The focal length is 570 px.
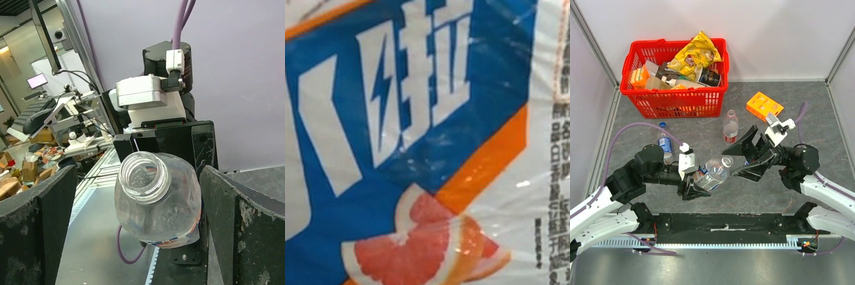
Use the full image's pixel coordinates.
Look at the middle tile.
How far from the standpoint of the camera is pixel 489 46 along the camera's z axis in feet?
0.199

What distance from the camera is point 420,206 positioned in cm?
6.6

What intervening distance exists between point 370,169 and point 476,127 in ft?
0.042

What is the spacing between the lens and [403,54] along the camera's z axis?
0.061 m

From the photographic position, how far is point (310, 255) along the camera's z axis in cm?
6.9

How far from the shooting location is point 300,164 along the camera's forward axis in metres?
0.066

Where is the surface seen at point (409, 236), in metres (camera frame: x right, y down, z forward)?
(-0.002, 0.011, 0.067)

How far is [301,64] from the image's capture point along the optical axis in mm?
62

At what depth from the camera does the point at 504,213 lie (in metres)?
0.068

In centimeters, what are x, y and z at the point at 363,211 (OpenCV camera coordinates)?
(-0.7, 0.8, 6.6)

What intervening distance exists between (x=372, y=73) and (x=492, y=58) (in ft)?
0.042

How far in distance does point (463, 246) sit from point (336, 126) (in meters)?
0.021

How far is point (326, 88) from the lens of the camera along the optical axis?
2.45 inches

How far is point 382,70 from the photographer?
61 mm

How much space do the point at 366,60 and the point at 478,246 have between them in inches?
1.02

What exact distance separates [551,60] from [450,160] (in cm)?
1.6

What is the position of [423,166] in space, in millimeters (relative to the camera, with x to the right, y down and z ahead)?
(0, 3, 64)
